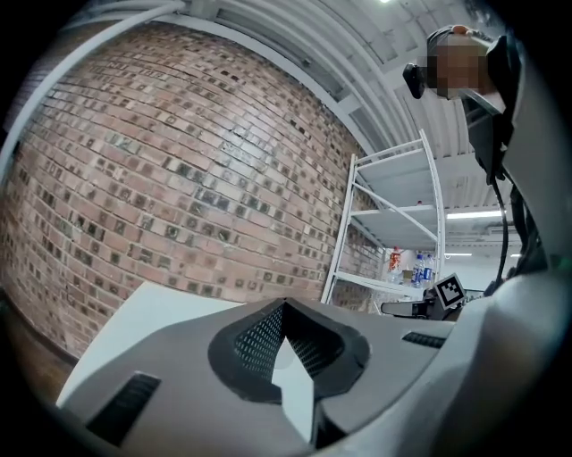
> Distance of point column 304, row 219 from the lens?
It's about 0.768 m away.
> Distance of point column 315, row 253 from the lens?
It's about 0.811 m away.
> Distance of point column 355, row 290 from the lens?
It's about 1.105 m away.
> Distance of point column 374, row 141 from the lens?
It's about 1.267 m away.
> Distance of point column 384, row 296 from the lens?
It's about 1.540 m away.
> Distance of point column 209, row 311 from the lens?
It's about 0.393 m away.
